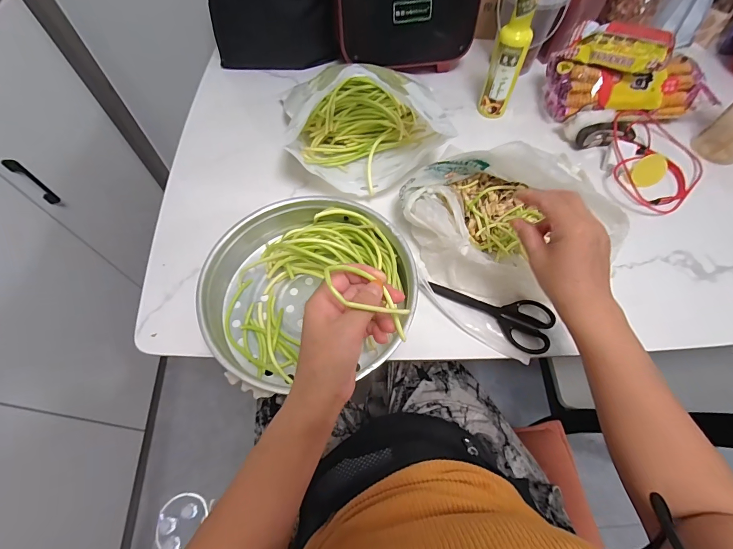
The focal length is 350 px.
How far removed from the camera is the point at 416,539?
256 millimetres

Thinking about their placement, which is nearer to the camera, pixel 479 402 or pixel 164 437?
pixel 479 402

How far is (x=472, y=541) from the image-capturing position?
0.788 feet

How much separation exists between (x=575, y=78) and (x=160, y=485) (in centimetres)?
144.2

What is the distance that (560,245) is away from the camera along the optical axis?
1.080ft

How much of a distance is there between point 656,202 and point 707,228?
160 millimetres

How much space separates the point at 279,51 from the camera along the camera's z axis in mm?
700

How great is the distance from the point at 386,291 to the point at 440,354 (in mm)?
196

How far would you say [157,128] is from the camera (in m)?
1.11

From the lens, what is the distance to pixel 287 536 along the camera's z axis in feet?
0.92

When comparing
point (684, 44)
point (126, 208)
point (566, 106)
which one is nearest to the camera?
point (566, 106)

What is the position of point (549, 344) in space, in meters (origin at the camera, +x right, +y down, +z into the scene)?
(0.230, 0.088, 0.438)

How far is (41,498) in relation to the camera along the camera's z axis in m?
0.82

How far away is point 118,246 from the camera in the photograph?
0.95 meters

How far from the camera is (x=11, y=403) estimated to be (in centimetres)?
65.4

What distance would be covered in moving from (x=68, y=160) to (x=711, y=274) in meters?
1.25

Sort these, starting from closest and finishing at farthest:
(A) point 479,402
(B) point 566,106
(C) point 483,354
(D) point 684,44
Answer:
1. (C) point 483,354
2. (A) point 479,402
3. (B) point 566,106
4. (D) point 684,44

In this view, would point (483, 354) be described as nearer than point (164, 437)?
Yes

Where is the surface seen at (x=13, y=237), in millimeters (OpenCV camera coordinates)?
(-668, -70, 662)

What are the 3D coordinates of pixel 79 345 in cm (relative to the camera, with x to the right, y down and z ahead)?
(-65.3, 16.2, 79.6)

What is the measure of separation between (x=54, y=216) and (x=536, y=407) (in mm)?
1322

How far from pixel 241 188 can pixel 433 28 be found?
0.46 meters

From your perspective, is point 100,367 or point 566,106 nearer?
point 566,106
